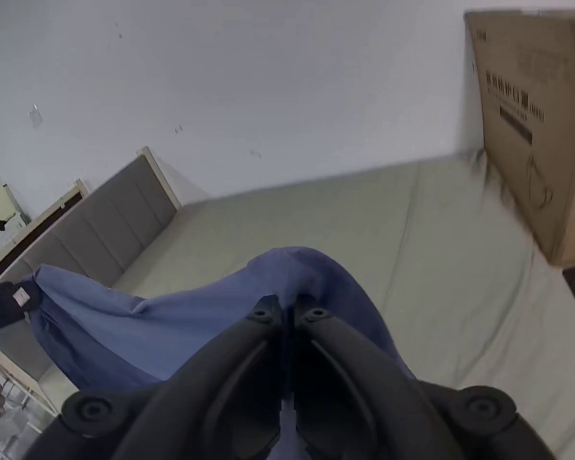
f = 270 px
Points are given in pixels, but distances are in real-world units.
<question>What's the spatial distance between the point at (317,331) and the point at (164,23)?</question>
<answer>124.7cm</answer>
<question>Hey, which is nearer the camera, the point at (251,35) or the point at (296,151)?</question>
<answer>the point at (251,35)</answer>
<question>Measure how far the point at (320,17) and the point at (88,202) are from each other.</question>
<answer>115.6cm</answer>
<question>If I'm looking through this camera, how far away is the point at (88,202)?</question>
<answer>95.4cm</answer>
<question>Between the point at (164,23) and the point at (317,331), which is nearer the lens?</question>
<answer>the point at (317,331)</answer>
